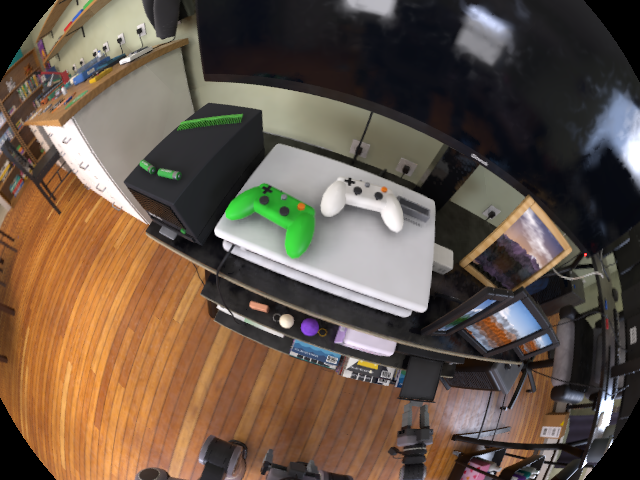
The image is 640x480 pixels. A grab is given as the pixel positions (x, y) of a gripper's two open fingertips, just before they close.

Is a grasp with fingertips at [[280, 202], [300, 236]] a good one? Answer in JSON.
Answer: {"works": false, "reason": "too_narrow"}

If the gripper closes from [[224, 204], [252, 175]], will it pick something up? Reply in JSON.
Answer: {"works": false, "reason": "misses"}

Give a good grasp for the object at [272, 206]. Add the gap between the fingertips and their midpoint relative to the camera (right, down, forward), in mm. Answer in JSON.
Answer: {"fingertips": [[265, 230], [294, 196]], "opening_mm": 84, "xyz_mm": [-66, -46, 352]}

